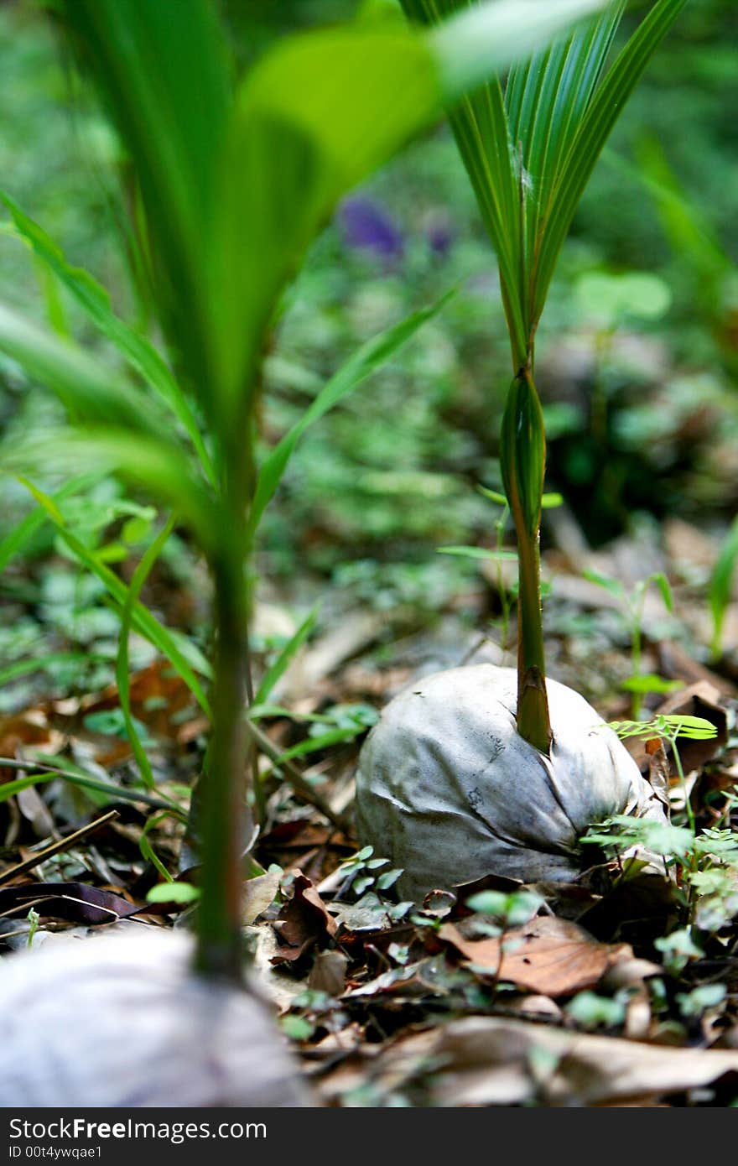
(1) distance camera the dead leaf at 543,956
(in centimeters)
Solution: roughly 81.7 centimetres
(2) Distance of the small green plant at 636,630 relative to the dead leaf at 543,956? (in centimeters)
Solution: roughly 34.1 centimetres
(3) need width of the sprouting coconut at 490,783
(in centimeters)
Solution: roughly 17.2 centimetres
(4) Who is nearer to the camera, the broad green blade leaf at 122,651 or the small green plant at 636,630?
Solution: the broad green blade leaf
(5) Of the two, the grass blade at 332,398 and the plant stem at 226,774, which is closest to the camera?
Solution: the plant stem
